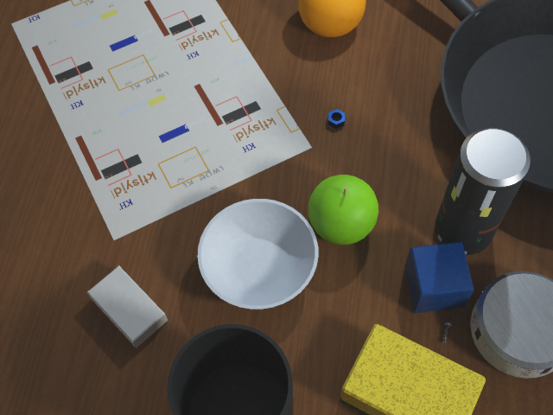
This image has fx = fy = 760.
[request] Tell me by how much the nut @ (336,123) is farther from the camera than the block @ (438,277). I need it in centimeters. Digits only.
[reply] 11.6
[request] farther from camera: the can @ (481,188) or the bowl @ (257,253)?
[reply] bowl
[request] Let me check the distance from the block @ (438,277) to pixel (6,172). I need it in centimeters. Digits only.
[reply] 42.3
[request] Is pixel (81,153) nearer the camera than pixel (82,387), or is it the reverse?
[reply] pixel (82,387)
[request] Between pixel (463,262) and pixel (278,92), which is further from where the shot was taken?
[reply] pixel (278,92)
